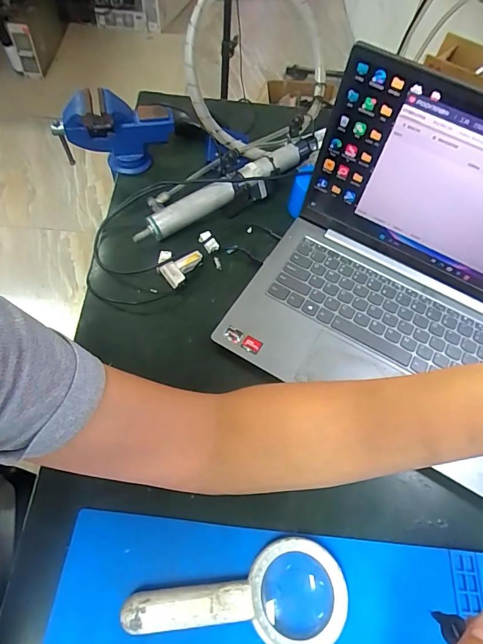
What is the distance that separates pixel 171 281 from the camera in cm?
48.1

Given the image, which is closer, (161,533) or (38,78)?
(161,533)

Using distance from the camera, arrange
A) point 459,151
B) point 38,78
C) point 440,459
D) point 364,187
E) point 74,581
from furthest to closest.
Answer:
point 38,78, point 364,187, point 459,151, point 74,581, point 440,459

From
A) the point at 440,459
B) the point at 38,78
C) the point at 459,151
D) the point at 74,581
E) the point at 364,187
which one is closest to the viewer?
the point at 440,459

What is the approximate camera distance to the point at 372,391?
0.931 ft

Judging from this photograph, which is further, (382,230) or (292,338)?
(382,230)

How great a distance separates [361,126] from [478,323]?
262 mm

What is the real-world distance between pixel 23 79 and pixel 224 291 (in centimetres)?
254.6

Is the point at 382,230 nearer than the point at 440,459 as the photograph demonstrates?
No

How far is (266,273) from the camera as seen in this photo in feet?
1.619

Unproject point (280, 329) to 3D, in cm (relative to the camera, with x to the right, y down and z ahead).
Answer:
(4.3, 0.9, 45.2)

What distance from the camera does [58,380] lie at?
25.2 cm

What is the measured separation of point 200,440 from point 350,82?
366mm

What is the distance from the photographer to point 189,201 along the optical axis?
512 millimetres

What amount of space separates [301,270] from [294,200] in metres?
0.107

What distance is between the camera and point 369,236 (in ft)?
1.672

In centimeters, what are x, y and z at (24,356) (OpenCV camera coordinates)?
(-12.7, 2.0, 23.8)

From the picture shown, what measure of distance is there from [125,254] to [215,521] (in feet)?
1.056

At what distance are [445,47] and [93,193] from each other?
149.1cm

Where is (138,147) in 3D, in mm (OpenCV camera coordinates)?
(-143, -242, 564)

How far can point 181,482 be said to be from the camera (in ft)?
1.060

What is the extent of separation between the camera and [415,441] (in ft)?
0.884

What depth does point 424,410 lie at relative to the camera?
0.864ft
